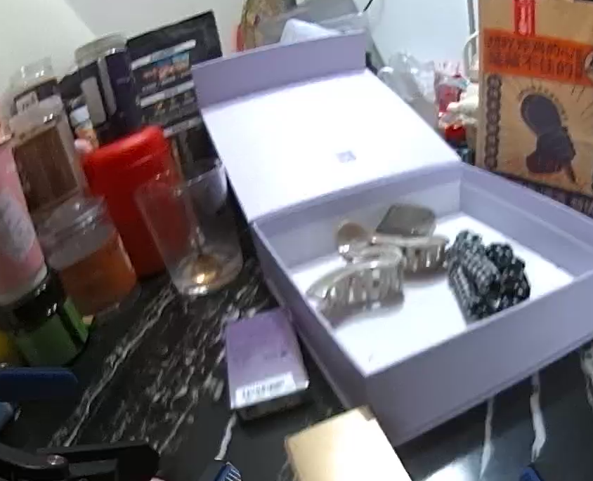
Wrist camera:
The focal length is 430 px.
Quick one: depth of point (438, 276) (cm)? 33.9
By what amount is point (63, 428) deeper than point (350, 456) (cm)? 11.7
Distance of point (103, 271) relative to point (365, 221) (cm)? 25.8
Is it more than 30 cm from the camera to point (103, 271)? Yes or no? yes
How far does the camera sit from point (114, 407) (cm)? 29.3
